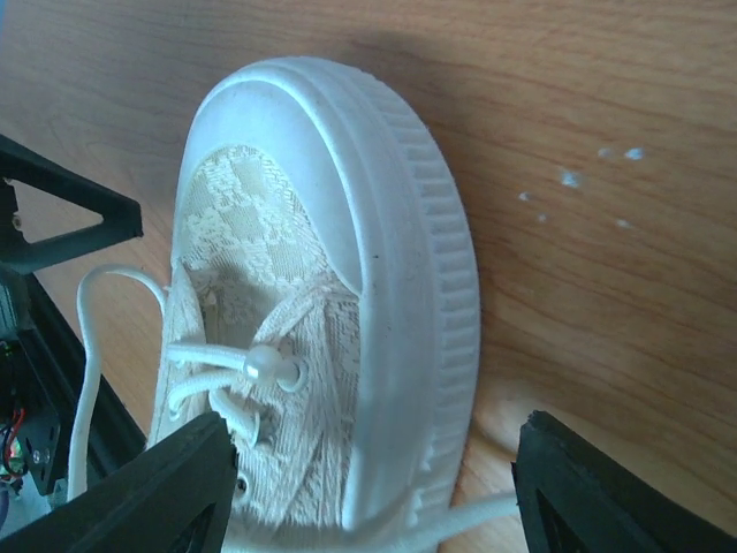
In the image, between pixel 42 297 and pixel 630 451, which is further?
pixel 42 297

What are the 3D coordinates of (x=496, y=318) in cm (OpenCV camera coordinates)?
(3.6, 1.2, 12.8)

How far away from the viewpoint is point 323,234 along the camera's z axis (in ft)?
0.350

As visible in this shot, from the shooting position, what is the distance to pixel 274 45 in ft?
0.630

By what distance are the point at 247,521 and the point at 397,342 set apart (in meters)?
0.053

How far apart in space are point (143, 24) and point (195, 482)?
287 millimetres

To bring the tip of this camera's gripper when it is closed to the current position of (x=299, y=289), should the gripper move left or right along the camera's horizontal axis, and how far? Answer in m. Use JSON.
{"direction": "left", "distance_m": 0.018}

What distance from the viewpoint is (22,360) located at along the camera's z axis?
1.159ft

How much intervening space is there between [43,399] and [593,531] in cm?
38.6

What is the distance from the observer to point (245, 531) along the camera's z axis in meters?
0.101

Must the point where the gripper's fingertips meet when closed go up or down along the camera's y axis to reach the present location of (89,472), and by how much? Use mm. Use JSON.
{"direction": "down", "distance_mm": 94}

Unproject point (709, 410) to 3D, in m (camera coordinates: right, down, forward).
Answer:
(0.075, 0.030, 0.098)

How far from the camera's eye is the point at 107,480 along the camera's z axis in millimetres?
62

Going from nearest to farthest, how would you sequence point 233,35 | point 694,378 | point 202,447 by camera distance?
1. point 202,447
2. point 694,378
3. point 233,35

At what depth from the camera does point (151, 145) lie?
25.5 cm

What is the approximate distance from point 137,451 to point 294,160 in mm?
224

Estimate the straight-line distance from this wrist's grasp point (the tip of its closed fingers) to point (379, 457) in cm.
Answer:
0.7

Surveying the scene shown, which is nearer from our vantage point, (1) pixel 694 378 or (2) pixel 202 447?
(2) pixel 202 447

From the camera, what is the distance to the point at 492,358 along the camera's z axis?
12.8 cm

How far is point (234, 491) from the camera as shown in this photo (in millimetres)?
105

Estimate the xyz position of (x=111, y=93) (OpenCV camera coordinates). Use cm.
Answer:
(-16.8, -11.8, 29.1)

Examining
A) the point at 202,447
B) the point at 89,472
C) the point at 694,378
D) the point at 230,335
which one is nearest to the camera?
the point at 202,447

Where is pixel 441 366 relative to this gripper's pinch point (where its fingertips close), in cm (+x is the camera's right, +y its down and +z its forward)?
(1.7, -1.2, 1.4)

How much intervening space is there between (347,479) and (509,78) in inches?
4.49

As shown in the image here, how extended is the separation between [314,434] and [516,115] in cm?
10.0

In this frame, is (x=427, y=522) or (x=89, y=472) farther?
(x=89, y=472)

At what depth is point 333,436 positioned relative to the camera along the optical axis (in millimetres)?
101
